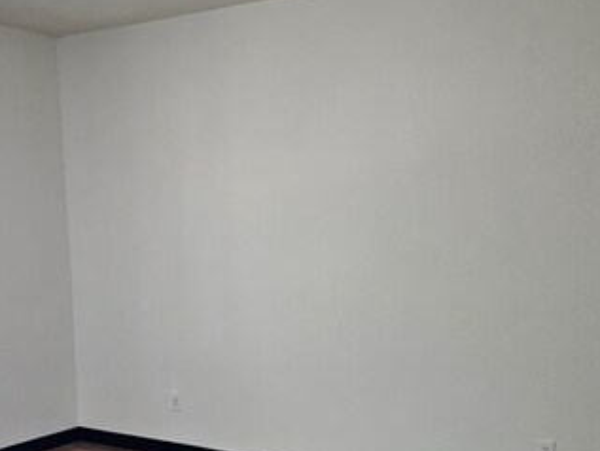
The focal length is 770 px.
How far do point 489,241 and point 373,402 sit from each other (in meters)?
0.97

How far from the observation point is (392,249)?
11.8 ft

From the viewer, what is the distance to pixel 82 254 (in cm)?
472

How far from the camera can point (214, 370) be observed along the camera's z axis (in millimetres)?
4209

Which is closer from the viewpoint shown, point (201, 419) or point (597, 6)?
point (597, 6)

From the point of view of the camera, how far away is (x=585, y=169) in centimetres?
315

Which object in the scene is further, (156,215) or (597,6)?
(156,215)

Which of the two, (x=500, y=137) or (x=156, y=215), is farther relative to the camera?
(x=156, y=215)

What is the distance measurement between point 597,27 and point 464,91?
1.89 ft

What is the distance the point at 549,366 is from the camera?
322 cm

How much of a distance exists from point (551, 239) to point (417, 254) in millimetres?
610

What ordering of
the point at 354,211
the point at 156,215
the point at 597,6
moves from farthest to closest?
1. the point at 156,215
2. the point at 354,211
3. the point at 597,6

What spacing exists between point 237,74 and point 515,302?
185cm

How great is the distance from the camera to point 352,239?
373 cm

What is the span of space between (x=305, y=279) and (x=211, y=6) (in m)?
1.48

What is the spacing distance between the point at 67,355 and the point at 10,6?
2027 millimetres

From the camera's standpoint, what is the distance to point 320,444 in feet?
12.7

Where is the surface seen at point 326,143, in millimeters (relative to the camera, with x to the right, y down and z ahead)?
(129, -393, 3799)

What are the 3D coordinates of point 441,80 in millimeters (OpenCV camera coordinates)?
(628, -631, 3483)

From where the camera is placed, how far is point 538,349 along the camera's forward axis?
3.25 metres

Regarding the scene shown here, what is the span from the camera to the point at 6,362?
4332 mm

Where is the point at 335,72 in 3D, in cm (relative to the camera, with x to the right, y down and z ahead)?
(17, -72, 376)

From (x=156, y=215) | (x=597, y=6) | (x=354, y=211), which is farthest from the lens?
(x=156, y=215)
